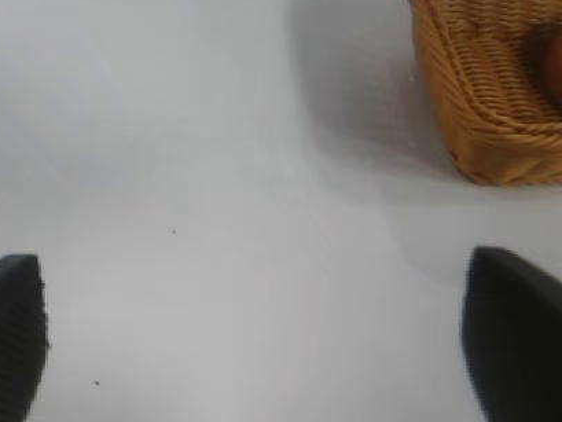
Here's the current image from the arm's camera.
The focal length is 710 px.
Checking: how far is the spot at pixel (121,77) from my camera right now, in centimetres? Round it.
About 50 centimetres.

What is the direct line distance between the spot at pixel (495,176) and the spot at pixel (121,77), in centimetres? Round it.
About 26 centimetres.

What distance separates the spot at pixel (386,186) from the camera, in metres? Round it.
About 0.47 metres.

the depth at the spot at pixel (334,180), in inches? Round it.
About 18 inches.

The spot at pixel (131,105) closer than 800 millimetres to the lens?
Yes.

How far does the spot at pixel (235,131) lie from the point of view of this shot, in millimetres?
About 481 millimetres.

